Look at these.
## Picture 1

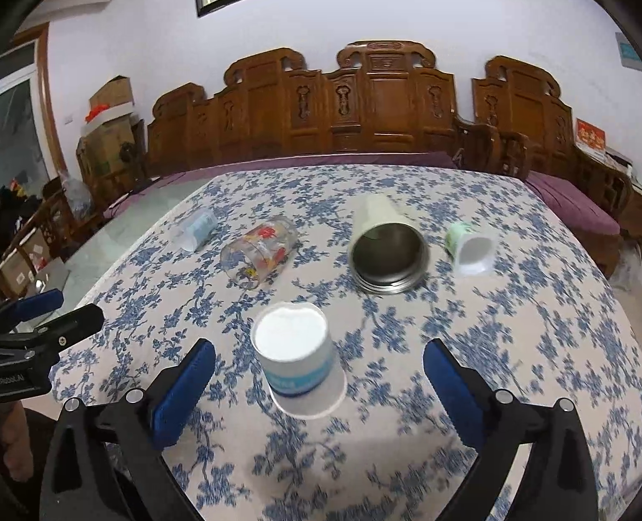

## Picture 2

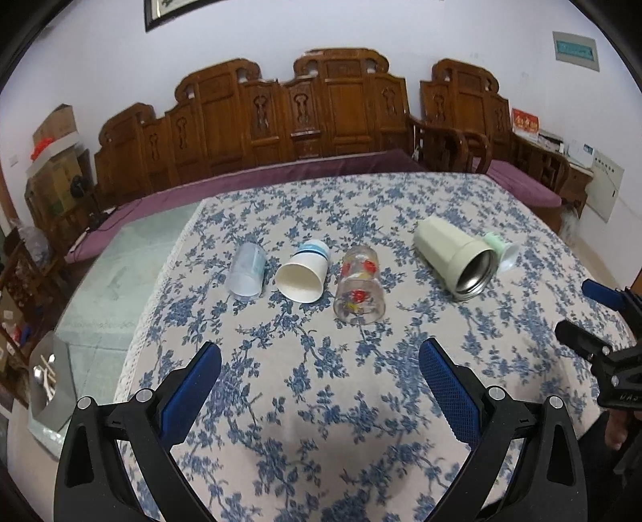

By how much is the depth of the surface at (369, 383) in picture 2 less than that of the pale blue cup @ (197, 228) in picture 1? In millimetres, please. 151 millimeters
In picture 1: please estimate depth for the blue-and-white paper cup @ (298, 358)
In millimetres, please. ~146 millimeters
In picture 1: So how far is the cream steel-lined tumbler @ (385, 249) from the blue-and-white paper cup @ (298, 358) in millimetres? ~198 millimeters
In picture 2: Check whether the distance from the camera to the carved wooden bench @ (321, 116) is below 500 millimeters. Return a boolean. False
